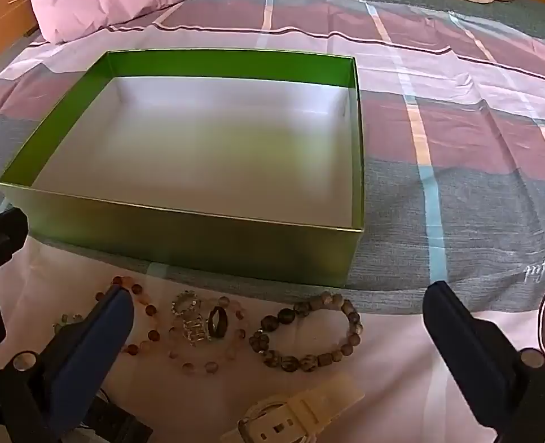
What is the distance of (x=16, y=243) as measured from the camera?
0.124 meters

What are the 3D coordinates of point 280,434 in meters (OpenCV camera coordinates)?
(0.003, 0.101, 0.142)

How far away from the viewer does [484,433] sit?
17.2 cm

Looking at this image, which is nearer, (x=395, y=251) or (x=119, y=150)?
(x=395, y=251)

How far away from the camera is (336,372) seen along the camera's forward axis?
8.34 inches

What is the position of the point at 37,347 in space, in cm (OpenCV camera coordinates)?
(-18.2, 10.3, 21.3)

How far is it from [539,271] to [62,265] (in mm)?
416

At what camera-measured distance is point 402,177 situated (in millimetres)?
312

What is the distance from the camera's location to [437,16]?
1.880 ft

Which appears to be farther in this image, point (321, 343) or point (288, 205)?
point (288, 205)

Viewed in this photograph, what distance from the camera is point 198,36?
502 millimetres

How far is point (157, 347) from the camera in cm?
22.2

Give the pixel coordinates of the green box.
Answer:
(194,241)

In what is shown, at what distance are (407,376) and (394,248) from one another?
0.103 m

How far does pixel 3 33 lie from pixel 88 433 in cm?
75.3

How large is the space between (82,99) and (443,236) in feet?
1.237

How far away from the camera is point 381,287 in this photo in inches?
9.73

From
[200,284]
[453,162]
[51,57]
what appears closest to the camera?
[200,284]

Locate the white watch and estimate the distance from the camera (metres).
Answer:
[294, 418], 0.146 metres
